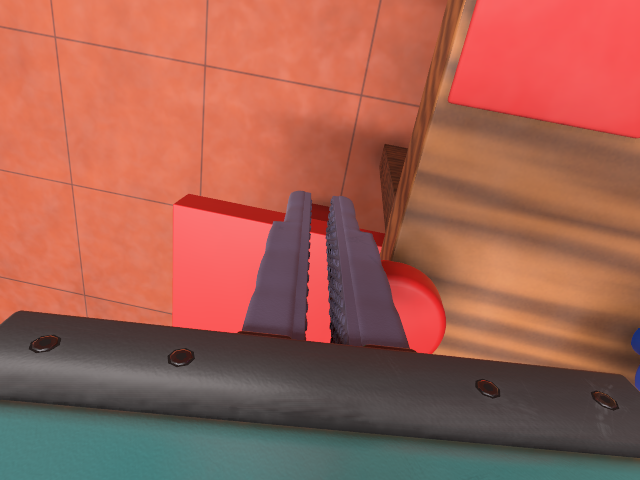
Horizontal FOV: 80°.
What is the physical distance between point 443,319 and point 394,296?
2.6 cm

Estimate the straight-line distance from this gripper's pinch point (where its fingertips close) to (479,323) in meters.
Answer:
0.118

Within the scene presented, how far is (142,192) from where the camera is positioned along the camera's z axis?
1074 mm

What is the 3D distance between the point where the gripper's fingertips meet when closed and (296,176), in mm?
811

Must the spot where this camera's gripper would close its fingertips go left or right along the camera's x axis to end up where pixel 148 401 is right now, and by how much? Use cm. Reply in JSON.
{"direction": "left", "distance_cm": 2.7}

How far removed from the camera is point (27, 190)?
43.92 inches

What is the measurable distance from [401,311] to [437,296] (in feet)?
0.060

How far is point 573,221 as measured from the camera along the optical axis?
19.7 centimetres

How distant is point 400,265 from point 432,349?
4.4 centimetres

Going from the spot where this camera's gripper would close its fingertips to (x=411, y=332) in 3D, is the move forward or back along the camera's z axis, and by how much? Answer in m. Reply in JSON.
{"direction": "back", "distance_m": 0.024}

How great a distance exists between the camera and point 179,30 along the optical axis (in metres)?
0.891

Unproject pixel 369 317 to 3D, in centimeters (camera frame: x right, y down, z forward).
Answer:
(1.4, 2.2, 10.7)

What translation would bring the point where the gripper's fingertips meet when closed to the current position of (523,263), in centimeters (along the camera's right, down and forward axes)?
(11.3, 2.7, 0.2)

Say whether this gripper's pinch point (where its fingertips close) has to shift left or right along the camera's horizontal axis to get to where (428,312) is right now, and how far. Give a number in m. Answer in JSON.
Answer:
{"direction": "right", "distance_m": 0.051}

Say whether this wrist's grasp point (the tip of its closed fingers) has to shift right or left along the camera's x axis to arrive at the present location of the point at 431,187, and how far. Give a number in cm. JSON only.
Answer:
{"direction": "right", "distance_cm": 5.9}

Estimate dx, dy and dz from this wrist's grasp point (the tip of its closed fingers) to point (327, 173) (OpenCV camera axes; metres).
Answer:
(0.020, -0.158, 0.781)

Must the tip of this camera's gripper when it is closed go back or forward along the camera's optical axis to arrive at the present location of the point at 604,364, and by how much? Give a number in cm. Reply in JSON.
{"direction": "forward", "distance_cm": 2.3}

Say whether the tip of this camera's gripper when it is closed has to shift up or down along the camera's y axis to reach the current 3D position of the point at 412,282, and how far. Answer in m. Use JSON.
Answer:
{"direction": "down", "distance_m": 0.033}

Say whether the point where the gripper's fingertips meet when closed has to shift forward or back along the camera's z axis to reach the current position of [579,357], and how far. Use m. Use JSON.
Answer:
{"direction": "forward", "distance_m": 0.023}

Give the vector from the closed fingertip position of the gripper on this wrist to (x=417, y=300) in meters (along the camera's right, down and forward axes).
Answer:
(0.045, 0.042, -0.032)
